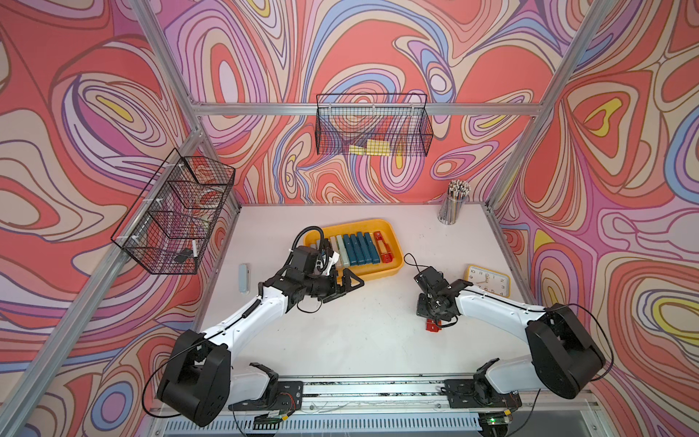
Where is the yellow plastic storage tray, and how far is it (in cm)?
(391, 230), 105.7 cm
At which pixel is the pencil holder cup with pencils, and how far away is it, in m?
(458, 190), 1.026 m
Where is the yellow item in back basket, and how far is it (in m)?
(372, 145), 0.925 m
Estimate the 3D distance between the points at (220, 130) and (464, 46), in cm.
86.5
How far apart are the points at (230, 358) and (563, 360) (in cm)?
53.4
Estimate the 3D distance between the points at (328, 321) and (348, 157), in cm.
63.8
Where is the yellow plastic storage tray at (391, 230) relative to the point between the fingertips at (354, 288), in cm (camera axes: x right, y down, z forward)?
14.9, -17.5, 25.2
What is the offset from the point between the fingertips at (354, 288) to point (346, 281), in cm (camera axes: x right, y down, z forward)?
-2.3, -3.8, -9.2
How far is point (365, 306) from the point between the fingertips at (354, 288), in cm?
15.3
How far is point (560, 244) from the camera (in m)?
0.852
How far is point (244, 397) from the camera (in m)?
0.565
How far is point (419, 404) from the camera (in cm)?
74.1
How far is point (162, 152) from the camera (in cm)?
79.0
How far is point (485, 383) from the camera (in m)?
0.655
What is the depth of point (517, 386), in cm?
56.6
